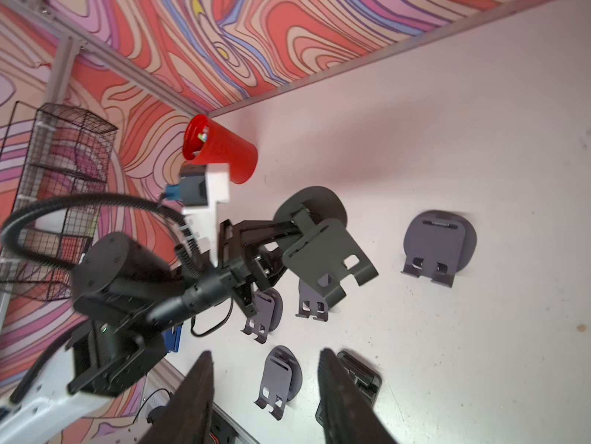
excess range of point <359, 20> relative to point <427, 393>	4.5 in
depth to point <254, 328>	20.1 in
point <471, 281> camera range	14.1 in
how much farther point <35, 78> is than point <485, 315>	6.2 in
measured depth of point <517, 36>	15.2 in
